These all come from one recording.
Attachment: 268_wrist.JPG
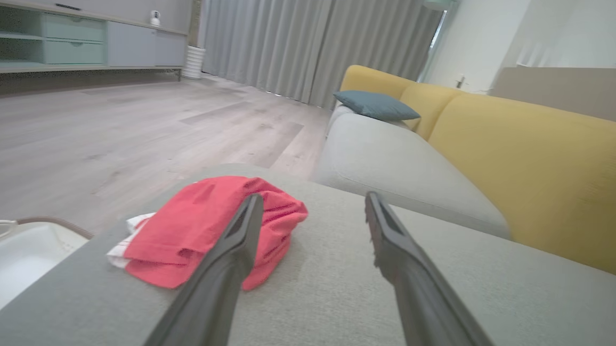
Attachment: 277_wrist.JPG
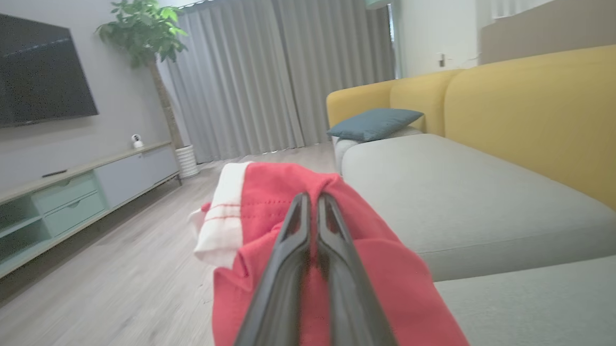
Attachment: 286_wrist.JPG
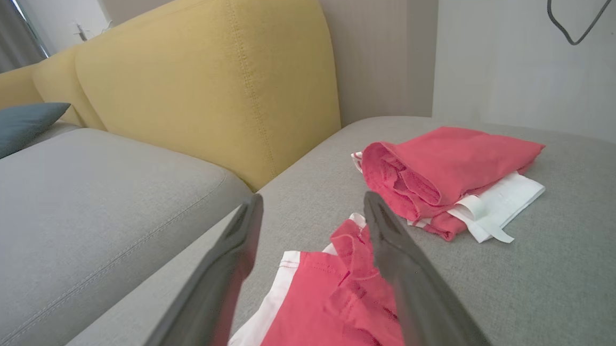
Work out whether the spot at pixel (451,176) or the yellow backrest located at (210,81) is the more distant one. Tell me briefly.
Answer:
The yellow backrest located at (210,81) is further away.
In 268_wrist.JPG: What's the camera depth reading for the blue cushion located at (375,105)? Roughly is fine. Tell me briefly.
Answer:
Somewhere near 1.7 meters.
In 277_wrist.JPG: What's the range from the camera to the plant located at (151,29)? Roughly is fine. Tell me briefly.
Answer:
Around 2.7 meters.
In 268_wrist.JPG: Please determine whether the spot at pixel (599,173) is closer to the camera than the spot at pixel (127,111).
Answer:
Yes
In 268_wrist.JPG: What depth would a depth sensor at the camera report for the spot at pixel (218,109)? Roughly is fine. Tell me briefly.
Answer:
2.2 meters, roughly.
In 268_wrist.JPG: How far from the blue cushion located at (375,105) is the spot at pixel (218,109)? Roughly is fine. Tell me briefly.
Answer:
Just about 1.3 meters.
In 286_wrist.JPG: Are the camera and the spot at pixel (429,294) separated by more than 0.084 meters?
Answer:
No
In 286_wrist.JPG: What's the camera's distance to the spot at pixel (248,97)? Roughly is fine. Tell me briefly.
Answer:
Approximately 0.5 meters.
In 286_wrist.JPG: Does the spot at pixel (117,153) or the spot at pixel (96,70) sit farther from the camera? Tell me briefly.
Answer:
The more distant is the spot at pixel (96,70).
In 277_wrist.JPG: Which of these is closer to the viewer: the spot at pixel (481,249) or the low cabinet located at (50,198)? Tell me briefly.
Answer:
The spot at pixel (481,249) is closer to the camera.
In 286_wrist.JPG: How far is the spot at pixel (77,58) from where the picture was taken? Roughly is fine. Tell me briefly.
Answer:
It's roughly 1.0 meters from the lens.
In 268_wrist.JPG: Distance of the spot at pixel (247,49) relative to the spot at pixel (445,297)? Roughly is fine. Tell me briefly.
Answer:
4.1 meters
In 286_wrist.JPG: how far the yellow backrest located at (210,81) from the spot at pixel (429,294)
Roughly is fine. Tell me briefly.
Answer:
About 0.5 meters apart.
